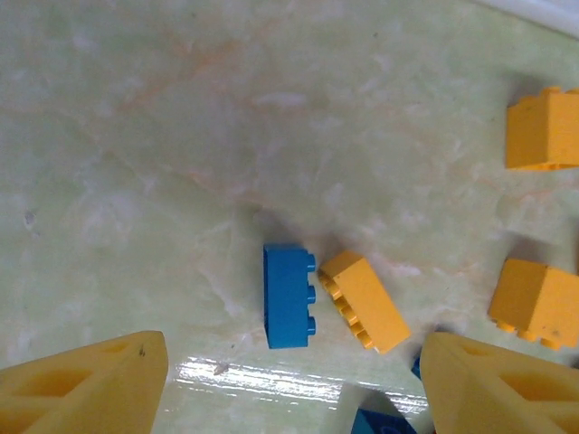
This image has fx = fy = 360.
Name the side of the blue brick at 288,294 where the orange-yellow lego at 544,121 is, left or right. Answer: right
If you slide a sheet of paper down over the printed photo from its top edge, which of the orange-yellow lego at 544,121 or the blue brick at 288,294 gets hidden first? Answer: the orange-yellow lego
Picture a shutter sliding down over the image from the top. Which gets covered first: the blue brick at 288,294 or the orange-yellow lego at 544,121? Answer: the orange-yellow lego
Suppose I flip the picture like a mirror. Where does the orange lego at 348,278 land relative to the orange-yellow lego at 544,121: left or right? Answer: right
